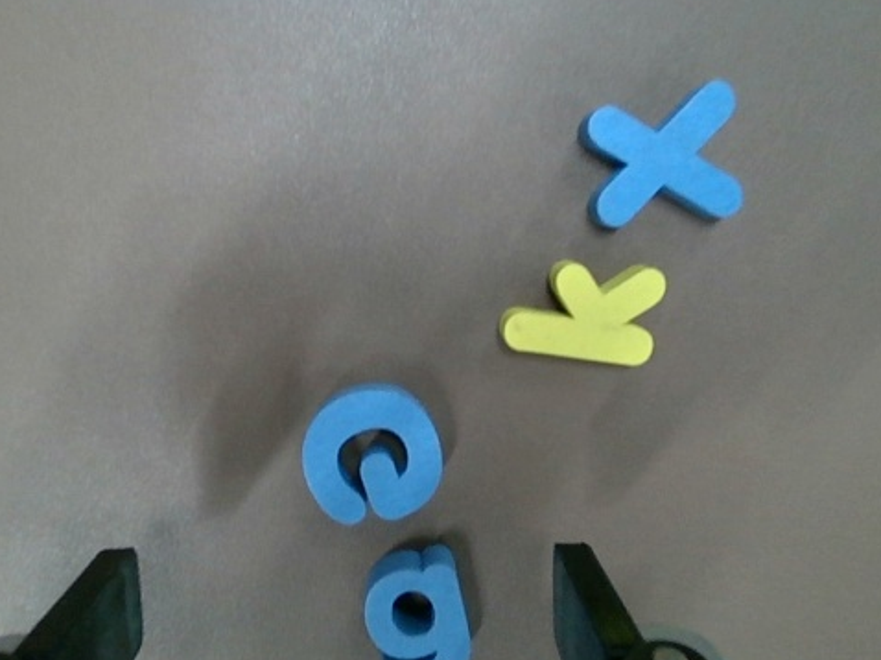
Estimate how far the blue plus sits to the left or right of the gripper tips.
Right by 6.7cm.
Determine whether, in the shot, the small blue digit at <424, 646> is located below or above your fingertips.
Below.
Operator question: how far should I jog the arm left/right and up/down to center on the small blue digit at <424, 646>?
Right by 1.8cm; down by 2.4cm.
